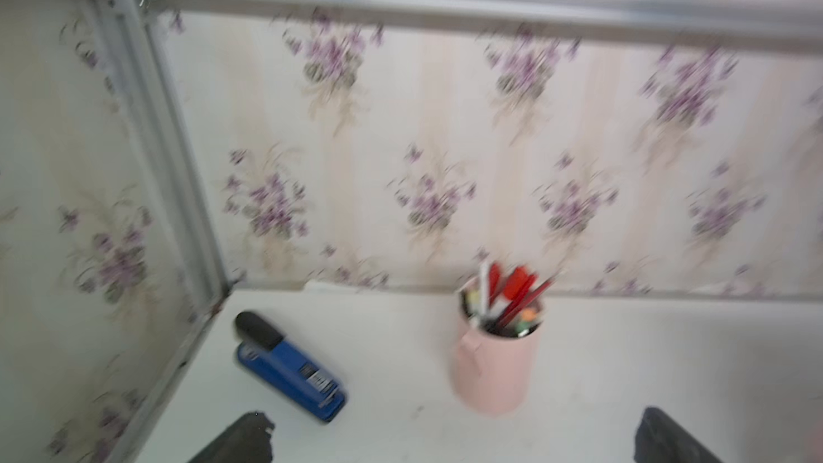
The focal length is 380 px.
(1) A bar sliding in from the right side of the image would reach which one last, the blue stapler near (290,368) or the pink pen cup near (489,366)?
Solution: the blue stapler
(2) From the viewpoint of someone looking back toward the camera, is the pink pen cup near (489,366) left of the blue stapler near (290,368)?
Solution: yes
